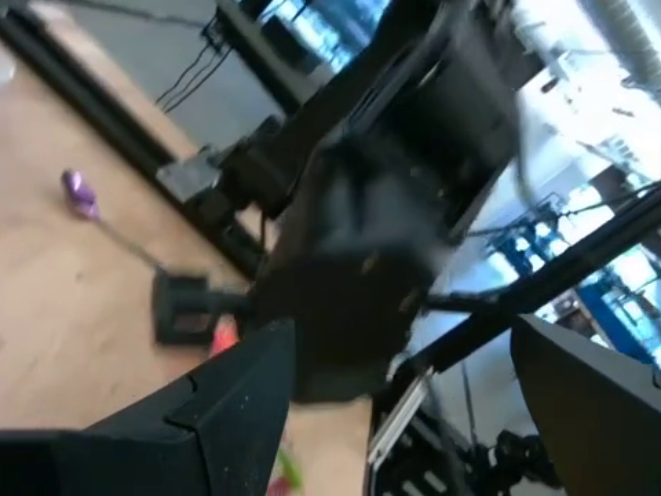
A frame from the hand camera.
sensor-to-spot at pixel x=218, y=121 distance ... 2895 mm
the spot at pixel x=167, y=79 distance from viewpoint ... 2829 mm
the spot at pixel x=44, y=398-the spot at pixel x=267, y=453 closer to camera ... the spot at pixel x=267, y=453
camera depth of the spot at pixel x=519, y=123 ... 211 mm
